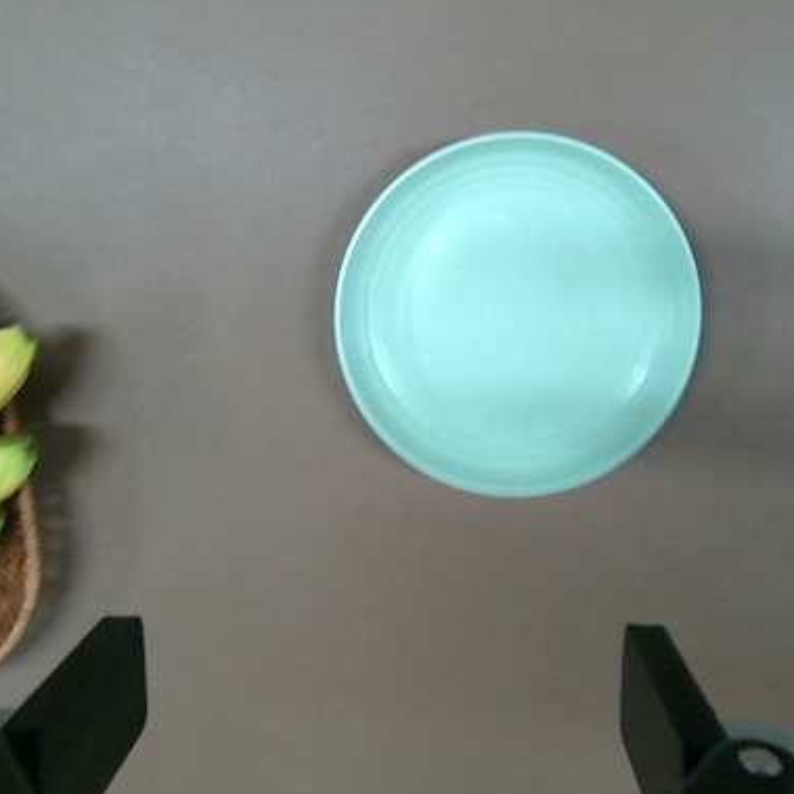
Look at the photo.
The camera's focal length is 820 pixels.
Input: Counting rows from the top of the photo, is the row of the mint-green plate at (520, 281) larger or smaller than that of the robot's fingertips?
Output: smaller
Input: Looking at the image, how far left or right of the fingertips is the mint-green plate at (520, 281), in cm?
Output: 5.7 right
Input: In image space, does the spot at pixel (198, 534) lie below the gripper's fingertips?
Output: no
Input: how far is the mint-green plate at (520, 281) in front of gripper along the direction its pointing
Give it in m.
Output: 0.300
